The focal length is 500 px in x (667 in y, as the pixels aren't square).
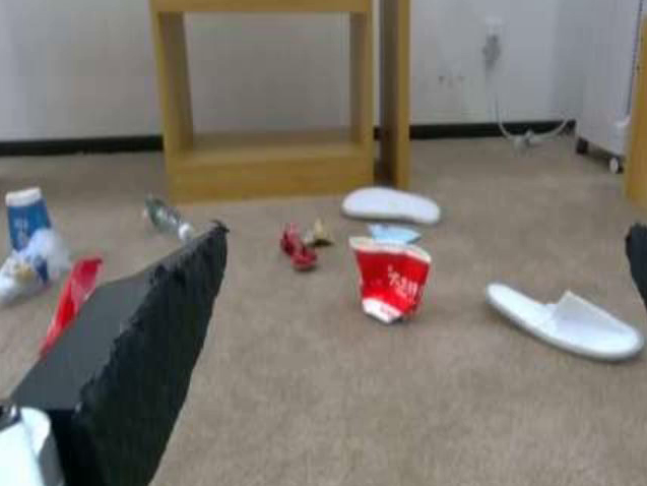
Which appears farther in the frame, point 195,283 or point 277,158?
point 277,158

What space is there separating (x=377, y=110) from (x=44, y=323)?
4.420 ft

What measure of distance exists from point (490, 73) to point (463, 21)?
20.5 cm

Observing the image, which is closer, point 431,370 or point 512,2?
point 431,370

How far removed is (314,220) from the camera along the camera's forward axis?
51.57 inches

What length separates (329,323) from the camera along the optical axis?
0.875 m

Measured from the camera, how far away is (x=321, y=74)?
201.7cm

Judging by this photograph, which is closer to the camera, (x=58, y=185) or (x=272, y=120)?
(x=58, y=185)

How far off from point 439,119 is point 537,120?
1.525 ft

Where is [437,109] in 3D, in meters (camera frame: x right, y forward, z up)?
(0.498, 2.082, 0.438)

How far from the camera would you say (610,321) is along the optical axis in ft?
2.466

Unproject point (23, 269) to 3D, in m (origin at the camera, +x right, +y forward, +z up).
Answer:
(-0.565, 1.006, -0.039)

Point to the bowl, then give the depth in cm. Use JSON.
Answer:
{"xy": [391, 275], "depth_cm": 86.2}

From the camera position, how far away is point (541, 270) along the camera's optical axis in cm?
100.3

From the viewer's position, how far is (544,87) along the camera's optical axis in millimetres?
2075

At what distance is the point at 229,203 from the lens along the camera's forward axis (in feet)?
4.758

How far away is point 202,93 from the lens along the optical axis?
2.015 metres

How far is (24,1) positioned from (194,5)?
94.8cm
